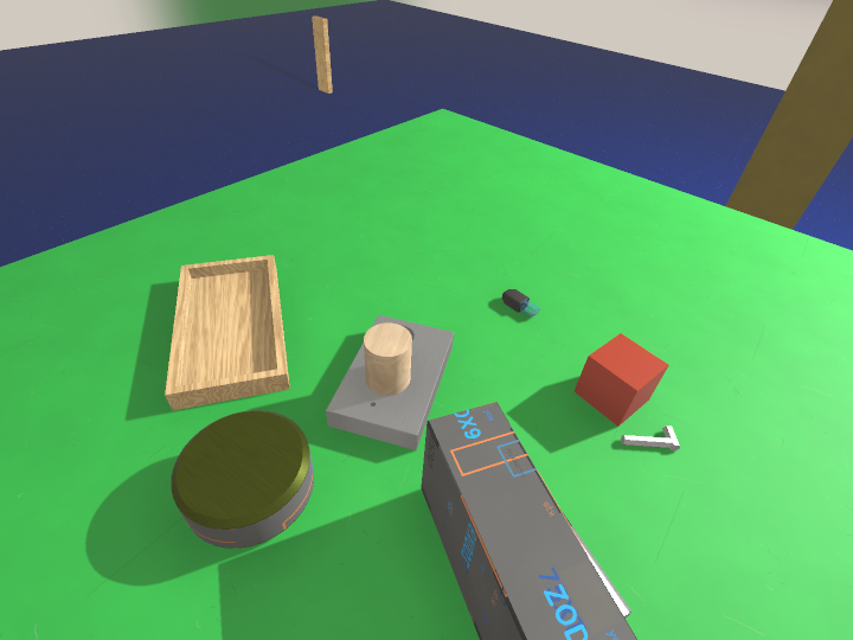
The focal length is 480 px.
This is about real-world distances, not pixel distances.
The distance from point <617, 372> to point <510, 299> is 143 millimeters.
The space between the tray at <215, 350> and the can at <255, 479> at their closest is 39 millimeters.
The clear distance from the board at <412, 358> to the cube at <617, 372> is 111 millimeters.
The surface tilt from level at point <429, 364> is 0 degrees.
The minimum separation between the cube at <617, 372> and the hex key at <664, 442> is 10 millimeters.
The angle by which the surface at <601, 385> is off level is 90 degrees.
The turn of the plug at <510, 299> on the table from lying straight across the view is 47 degrees.
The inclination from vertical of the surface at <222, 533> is 1 degree.
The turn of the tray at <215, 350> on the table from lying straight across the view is 73 degrees.
